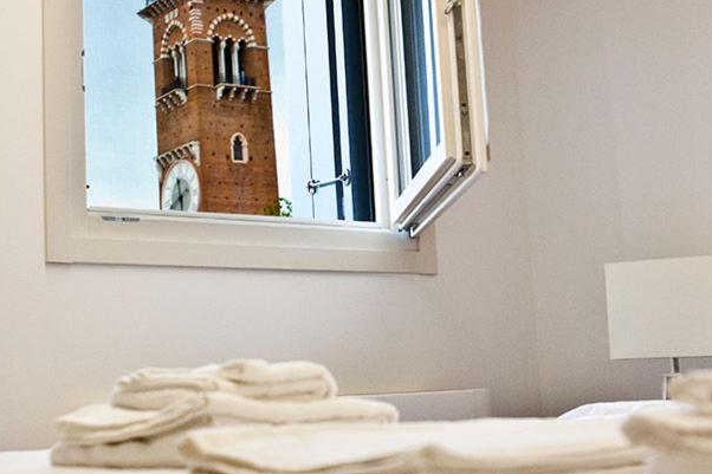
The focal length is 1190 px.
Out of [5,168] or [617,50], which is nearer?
[5,168]

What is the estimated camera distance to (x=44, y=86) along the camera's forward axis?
9.78 ft

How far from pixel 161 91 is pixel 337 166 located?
642mm

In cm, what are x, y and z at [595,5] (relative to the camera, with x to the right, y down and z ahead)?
(82, -80, 412)

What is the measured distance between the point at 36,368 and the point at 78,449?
1.39 m

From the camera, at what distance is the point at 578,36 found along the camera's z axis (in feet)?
13.6

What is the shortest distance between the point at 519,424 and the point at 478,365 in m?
2.58

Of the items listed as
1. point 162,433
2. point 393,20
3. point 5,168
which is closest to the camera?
point 162,433

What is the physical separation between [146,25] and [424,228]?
1.11 m

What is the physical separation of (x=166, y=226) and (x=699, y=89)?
177 centimetres

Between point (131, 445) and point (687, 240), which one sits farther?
point (687, 240)

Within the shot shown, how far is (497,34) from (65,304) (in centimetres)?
201

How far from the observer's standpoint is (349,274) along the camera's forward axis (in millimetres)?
3604

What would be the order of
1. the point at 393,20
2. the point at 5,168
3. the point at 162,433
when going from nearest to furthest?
the point at 162,433, the point at 5,168, the point at 393,20

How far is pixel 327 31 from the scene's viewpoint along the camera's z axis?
405 centimetres

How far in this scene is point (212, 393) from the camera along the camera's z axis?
57.0 inches

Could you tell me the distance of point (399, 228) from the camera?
12.4ft

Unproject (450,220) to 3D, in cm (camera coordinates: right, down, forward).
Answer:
(31, -6, 397)

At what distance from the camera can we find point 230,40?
4.12 metres

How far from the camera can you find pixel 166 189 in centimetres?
375

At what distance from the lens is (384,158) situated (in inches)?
154

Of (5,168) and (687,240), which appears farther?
(687,240)

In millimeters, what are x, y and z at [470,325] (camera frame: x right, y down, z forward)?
(379, 295, 3976)
